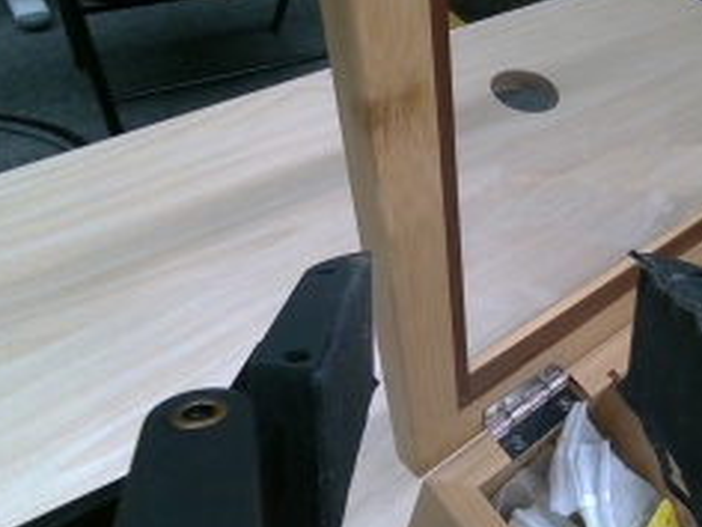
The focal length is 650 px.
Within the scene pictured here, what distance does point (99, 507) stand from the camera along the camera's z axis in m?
0.071

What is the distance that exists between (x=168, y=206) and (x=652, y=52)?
263 millimetres

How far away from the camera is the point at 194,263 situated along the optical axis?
344mm

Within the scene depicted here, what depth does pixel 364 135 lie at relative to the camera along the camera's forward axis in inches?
5.32

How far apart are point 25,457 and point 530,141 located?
23.6cm

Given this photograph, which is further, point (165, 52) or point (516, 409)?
point (165, 52)

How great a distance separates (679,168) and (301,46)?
1.384 metres

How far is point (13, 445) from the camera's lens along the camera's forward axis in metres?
0.283

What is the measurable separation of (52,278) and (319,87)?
0.203 meters

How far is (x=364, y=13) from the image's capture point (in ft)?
0.398

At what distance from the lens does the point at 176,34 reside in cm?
152.4

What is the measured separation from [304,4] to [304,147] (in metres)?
1.347

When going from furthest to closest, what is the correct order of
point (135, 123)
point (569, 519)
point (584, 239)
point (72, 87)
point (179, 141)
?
point (72, 87), point (135, 123), point (179, 141), point (584, 239), point (569, 519)

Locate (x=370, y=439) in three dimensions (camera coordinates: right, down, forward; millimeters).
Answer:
(9, 77, 285)

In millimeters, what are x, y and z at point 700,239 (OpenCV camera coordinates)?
(143, -10, 246)

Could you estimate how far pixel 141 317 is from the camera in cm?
32.4

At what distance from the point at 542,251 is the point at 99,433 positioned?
0.201 metres

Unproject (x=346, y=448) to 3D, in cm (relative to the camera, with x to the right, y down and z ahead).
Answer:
(0.0, 2.4, 8.6)

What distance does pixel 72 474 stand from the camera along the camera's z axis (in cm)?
27.5

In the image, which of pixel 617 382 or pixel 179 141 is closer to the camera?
pixel 617 382

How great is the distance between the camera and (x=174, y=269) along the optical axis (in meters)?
0.342

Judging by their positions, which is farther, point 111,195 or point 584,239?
point 111,195

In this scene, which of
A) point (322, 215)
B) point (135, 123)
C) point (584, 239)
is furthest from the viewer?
point (135, 123)
